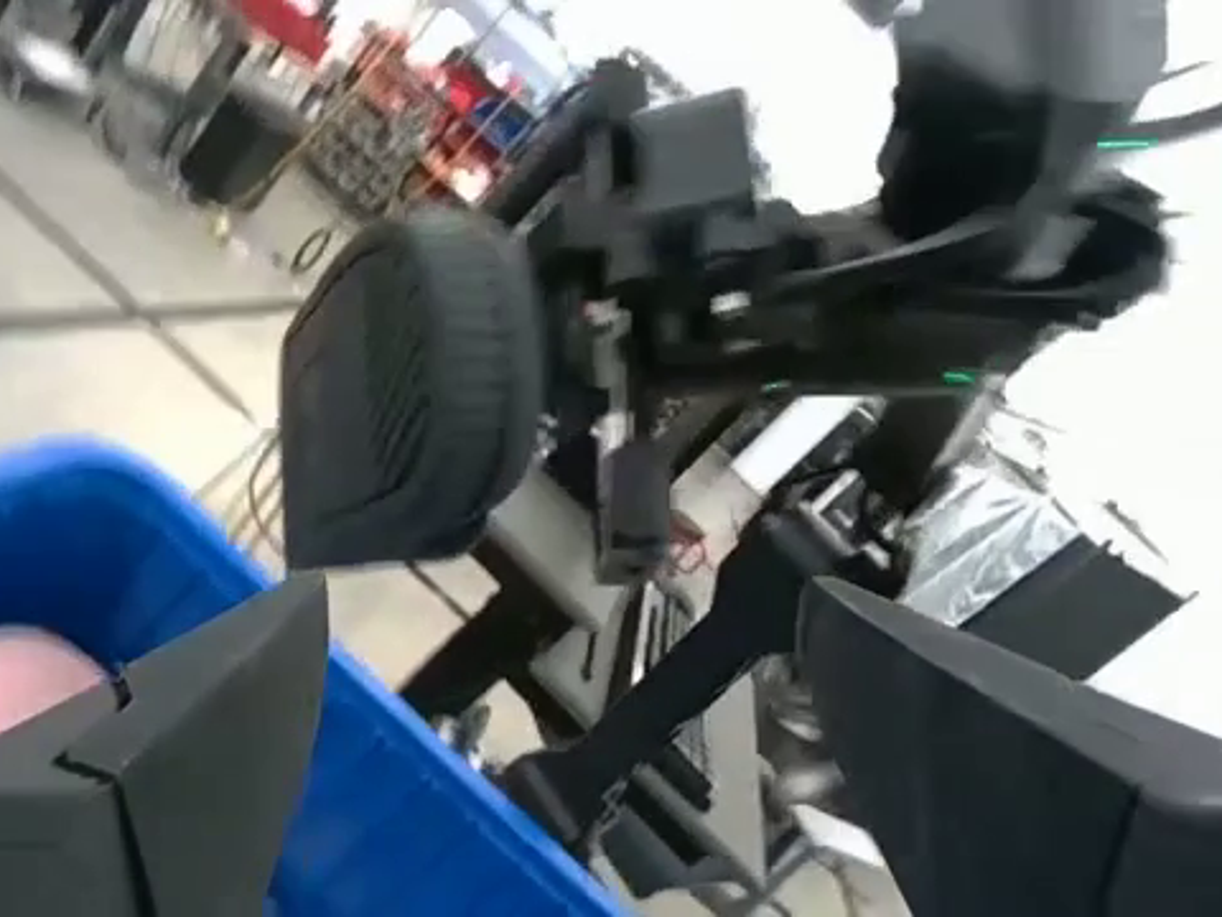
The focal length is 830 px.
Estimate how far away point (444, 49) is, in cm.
517.7
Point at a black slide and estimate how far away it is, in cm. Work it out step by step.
Location: (411, 383)
Edge pixels: (402, 216), (417, 560)
Size in pixels = √((417 − 402)² + (560 − 216)²) = 344 px
Actual size ≈ 8.4 cm
Distance from the camera = focal length × actual size / size in pixels = 830 × 8.4 / 344 = 20.3 cm
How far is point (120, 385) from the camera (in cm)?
248.7
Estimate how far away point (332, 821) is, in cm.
44.1
